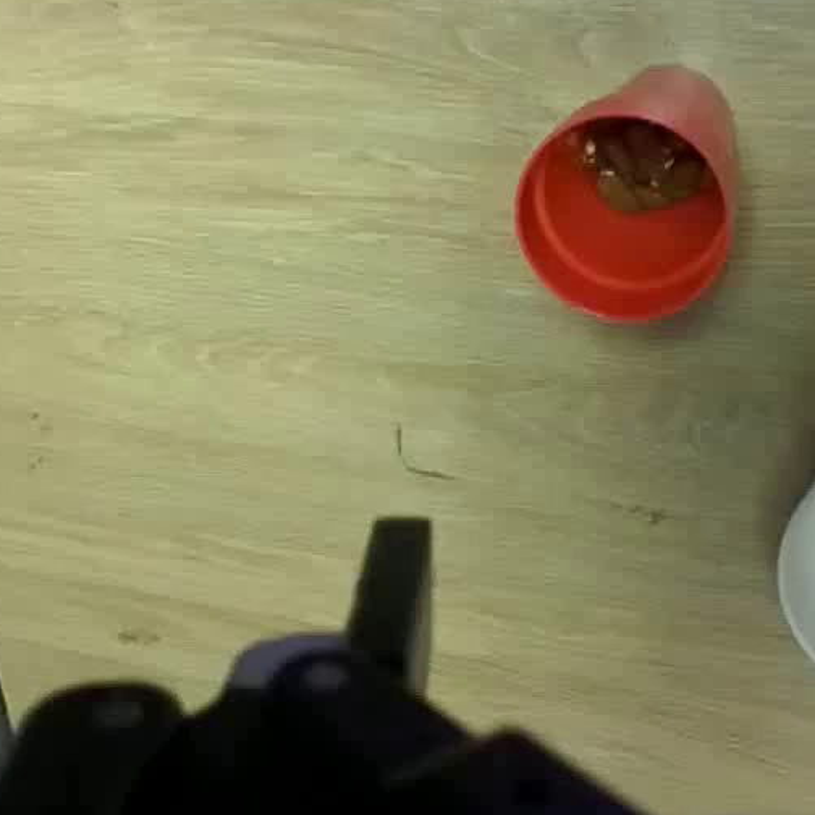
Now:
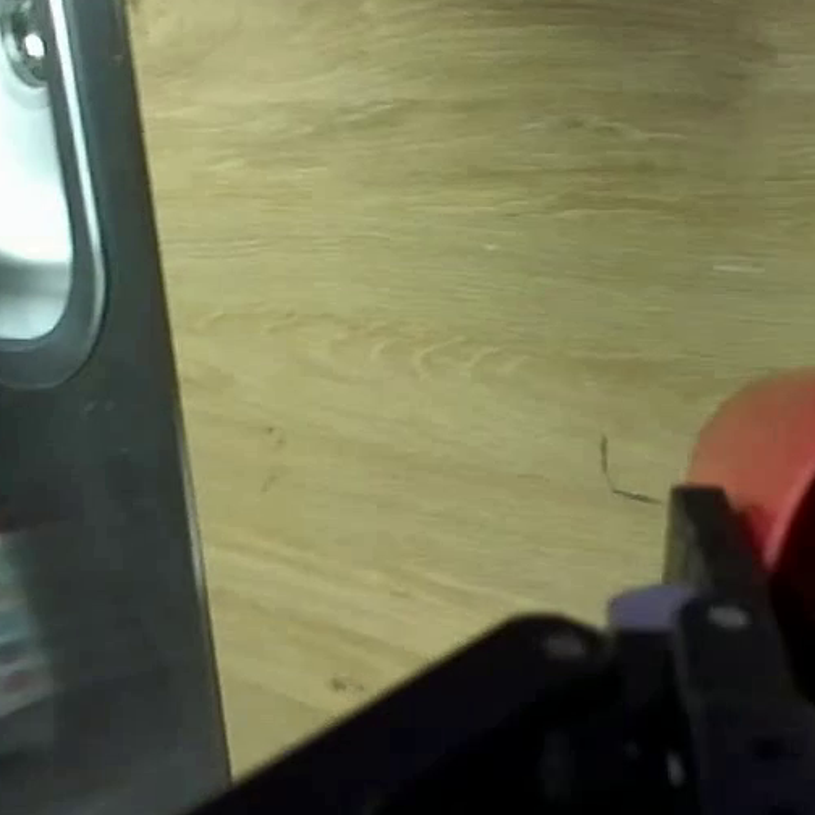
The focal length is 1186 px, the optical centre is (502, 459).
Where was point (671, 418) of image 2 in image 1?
[464, 411]
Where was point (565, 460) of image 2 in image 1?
[359, 444]
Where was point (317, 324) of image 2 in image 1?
[84, 320]
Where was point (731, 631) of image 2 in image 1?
on the gripper
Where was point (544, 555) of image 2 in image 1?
[341, 522]
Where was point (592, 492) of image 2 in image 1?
[387, 470]
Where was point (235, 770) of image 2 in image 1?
[12, 717]
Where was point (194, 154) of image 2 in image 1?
out of view
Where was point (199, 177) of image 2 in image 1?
out of view
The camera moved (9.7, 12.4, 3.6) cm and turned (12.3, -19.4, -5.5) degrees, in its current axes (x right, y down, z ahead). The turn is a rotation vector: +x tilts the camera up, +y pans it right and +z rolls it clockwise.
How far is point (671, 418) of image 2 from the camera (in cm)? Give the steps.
Match in image 1: (464, 411)
Lens distortion: small
Without the rotation = (464, 411) rotated by (-12.3, 19.4, 5.5) degrees = (873, 691)
Parallax in y = 691 - 418 = 273 px
Pixels from centre = 691 - 459 = 232 px
Depth = (focal length * move down - pixels from centre * move ahead) / parallax = (1186 * 12.4 - 232 * 3.6) / 273 = (14706.4 - 835.2) / 273 = 13871.2 / 273 = 50.8 cm
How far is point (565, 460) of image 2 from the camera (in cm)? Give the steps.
Match in image 1: (359, 444)
Lens distortion: small
Without the rotation = (359, 444) rotated by (-12.3, 19.4, 5.5) degrees = (757, 712)
Parallax in y = 712 - 460 = 252 px
Pixels from centre = 712 - 459 = 253 px
Depth = (focal length * move down - pixels from centre * move ahead) / parallax = (1186 * 12.4 - 253 * 3.6) / 252 = (14706.4 - 910.8) / 252 = 13795.6 / 252 = 54.7 cm
